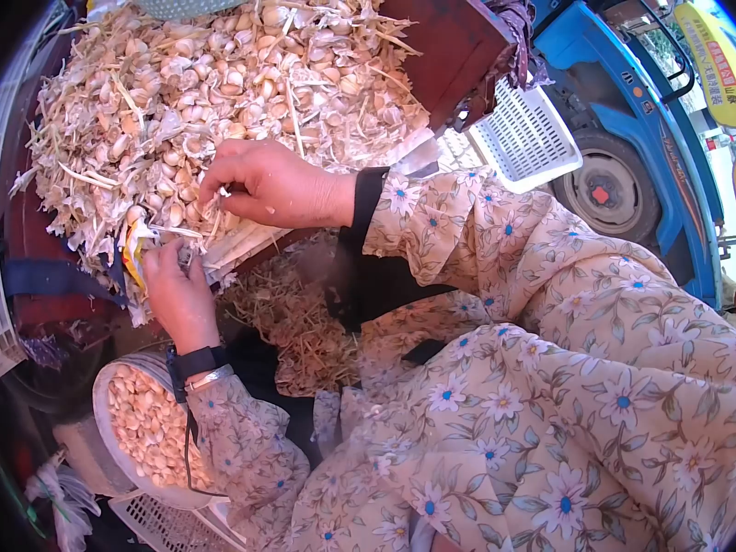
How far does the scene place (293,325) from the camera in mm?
593

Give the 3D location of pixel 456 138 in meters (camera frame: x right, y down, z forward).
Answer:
(0.207, -0.332, 0.600)

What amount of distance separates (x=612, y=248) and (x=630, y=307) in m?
0.049

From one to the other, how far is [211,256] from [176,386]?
0.530 ft

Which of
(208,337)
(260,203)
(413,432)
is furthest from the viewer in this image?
(208,337)

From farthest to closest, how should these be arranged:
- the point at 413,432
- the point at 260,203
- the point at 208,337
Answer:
the point at 208,337 > the point at 260,203 > the point at 413,432

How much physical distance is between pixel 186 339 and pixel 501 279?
0.302 metres

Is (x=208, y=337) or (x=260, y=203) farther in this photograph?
(x=208, y=337)

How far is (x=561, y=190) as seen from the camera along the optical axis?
2.861ft

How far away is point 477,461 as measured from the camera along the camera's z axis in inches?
4.08

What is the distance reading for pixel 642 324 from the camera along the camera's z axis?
88 millimetres

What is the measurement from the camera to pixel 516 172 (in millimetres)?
864

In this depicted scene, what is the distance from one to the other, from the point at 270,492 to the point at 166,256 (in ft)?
0.853

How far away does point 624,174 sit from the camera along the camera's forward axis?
1.970 feet

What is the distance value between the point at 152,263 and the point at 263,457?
8.92 inches

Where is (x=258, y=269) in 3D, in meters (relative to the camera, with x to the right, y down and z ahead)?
(-0.286, -0.018, 0.703)

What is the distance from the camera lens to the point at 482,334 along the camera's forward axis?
19.2 cm

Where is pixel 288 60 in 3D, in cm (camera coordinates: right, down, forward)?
(-10.5, -27.1, 27.0)

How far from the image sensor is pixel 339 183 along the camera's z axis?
0.727ft

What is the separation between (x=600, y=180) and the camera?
2.240 ft

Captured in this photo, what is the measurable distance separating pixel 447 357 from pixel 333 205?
5.91 inches

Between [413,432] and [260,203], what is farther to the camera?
[260,203]
